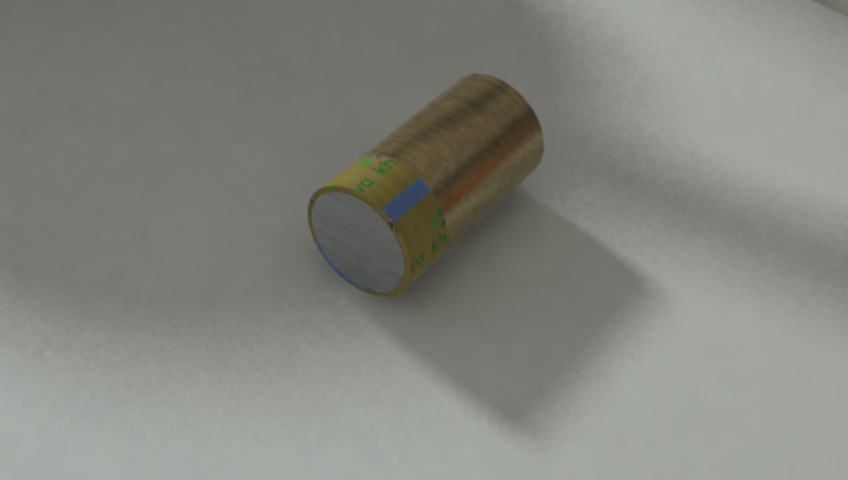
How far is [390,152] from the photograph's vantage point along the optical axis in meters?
0.333

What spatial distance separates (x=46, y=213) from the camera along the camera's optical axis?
359 millimetres

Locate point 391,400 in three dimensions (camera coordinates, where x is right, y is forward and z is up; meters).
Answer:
(-0.008, 0.316, -0.038)

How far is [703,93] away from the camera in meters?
0.412

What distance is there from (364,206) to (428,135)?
0.095ft

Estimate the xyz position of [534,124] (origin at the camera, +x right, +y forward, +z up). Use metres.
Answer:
(0.030, 0.355, 0.031)

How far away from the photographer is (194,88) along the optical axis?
0.403m

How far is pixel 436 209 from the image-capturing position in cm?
32.8

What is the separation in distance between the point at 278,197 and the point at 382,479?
100mm

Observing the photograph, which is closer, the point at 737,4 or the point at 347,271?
the point at 347,271

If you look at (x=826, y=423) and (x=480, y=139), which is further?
(x=480, y=139)

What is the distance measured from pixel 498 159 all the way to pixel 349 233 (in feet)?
0.146

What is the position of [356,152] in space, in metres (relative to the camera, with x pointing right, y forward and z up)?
(-0.020, 0.384, 0.025)

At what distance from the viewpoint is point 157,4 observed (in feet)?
1.426

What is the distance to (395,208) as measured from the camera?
1.053 ft

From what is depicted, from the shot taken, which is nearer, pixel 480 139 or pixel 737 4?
pixel 480 139

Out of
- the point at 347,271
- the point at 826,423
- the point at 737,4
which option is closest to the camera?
the point at 826,423

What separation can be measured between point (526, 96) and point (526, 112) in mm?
54

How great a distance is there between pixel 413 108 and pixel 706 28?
108mm

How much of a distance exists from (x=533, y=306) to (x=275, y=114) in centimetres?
10.5

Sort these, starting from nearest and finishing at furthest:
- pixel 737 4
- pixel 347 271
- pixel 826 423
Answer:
1. pixel 826 423
2. pixel 347 271
3. pixel 737 4

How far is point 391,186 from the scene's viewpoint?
0.324 m

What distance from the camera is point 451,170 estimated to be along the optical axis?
33.4 centimetres
